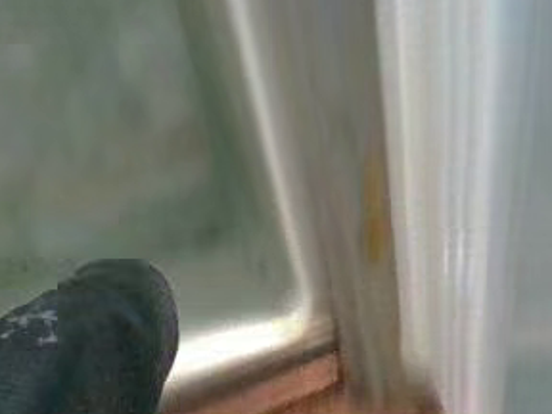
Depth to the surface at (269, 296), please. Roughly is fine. around 48 cm
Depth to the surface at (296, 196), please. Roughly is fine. around 36 cm
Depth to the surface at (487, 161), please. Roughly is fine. around 20 cm
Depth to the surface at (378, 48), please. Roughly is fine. around 25 cm
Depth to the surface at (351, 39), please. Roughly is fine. around 26 cm
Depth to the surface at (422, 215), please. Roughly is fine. around 27 cm
